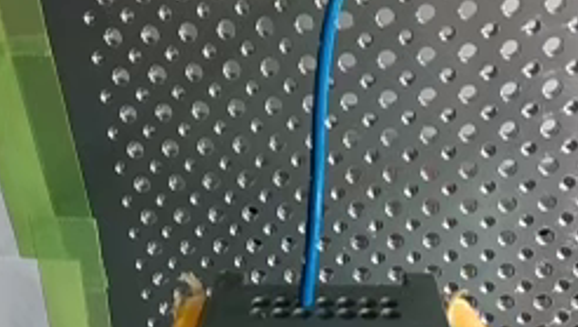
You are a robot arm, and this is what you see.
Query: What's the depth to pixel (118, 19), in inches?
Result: Around 14.7 in.
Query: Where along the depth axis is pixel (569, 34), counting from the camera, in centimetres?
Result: 34.2 cm from the camera.
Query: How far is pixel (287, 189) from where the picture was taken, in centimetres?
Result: 38.7 cm from the camera.
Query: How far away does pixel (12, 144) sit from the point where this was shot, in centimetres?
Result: It's about 40.4 cm away.
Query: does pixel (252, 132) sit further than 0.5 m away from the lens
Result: No
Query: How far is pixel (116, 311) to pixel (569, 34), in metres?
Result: ~0.297 m
